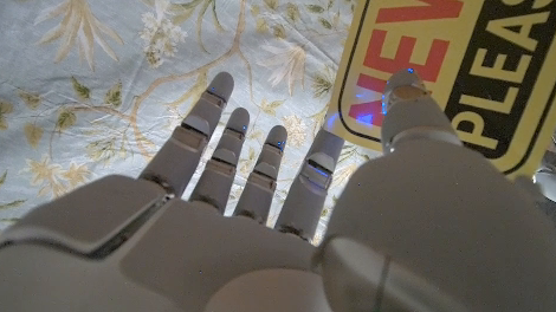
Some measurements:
What's the depth to the point at 247,149?

Approx. 611 mm.

How far into the scene is the point at 31,78, counting from the camera?

Approx. 395 mm.

what is distance between the point at 280,43 and the point at 92,28

Approx. 328 mm.

Kindly provide the distance between the point at 247,149 and the point at 123,26.

Approx. 322 mm.

Estimate the distance between the camera and the point at 280,43.

Approx. 534 mm.

